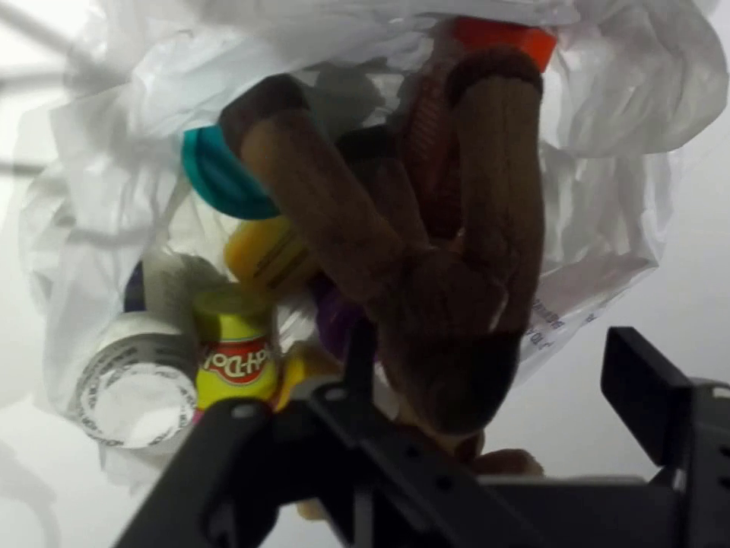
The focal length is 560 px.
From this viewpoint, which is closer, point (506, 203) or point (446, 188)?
point (506, 203)

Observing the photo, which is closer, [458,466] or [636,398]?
[458,466]

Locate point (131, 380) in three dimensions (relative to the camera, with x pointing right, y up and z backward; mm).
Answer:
(-79, -36, -193)

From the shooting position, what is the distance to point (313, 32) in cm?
18.2

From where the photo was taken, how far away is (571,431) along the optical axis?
489 mm

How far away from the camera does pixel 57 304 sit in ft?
0.62

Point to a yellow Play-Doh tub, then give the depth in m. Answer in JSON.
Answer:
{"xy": [236, 351], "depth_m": 0.258}

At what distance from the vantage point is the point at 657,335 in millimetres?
455

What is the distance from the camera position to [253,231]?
0.809 ft

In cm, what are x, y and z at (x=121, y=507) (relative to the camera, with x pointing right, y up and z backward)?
(-14.5, -13.9, -33.8)

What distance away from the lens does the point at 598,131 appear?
10.32 inches

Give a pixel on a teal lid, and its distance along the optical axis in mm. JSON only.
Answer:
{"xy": [223, 175], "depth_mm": 202}

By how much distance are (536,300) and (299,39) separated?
0.19 metres

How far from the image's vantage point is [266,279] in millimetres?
254

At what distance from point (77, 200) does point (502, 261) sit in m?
0.14

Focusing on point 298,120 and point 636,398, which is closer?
point 636,398

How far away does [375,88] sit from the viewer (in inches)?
9.81

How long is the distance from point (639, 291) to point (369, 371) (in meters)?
0.35

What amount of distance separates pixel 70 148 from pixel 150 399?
87mm

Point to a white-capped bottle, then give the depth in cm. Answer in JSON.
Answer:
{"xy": [139, 396], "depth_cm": 19.6}
